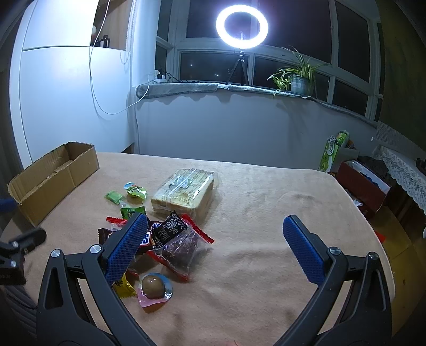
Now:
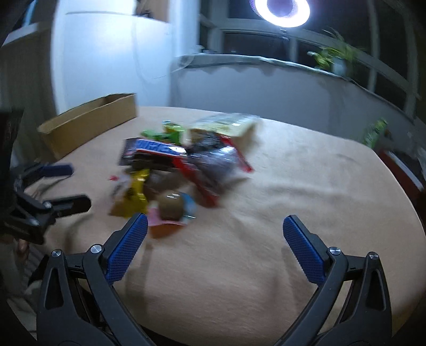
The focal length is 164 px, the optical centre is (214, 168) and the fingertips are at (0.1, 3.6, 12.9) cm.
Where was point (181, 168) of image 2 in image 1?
[153, 258]
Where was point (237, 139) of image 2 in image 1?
[197, 209]
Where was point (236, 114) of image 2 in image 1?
[194, 170]
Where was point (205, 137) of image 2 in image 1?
[168, 218]
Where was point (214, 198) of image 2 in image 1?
[185, 277]
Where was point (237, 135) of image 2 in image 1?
[197, 206]
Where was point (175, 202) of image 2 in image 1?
[155, 285]
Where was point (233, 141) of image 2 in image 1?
[193, 213]
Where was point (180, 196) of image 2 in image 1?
[158, 280]
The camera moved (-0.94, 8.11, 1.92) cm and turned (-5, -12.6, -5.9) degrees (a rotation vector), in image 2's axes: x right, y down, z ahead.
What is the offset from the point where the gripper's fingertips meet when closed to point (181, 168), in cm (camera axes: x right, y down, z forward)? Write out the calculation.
Same point in image 1: (153, 258)
Lens distortion: too large to triangulate
Depth by eye ≈ 16.1 cm
Right of the camera = (x - centre x) · depth / focal length = (181 - 214) · 16.1 / 164 = -3.2 cm
Down from the camera = (y - centre y) · depth / focal length = (168 - 168) · 16.1 / 164 = 0.0 cm
Offset = (right, down, depth) - fingertips = (-3.2, 0.0, 16.1) - (0.1, 3.6, 12.9) = (-3.3, -3.6, 3.2) cm
Would the fingertips close on that exact spot? no
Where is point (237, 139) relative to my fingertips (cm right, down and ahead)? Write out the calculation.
Same point in image 1: (197, 209)
Lens distortion: small
With the camera's turn undone = (197, 209) rotated by (5, 12.6, 5.9) degrees = (230, 194)
Shift in y = 194 - 139 = 55 px
Pixels from centre = 194 - 168 = 26 px
Depth = (focal length · move down - pixels from centre · move ahead) / shift = (164 · 8.11 - 26 · 1.92) / 55 = (1330.04 - 49.92) / 55 = 1280.12 / 55 = 23.3 cm
Right of the camera ≈ 3.4 cm
Down from the camera ≈ -4.2 cm
Offset = (right, down, depth) - fingertips = (3.4, -4.2, 23.3) - (0.1, 3.6, 12.9) = (3.3, -7.8, 10.4) cm
Would the fingertips close on that exact spot? no
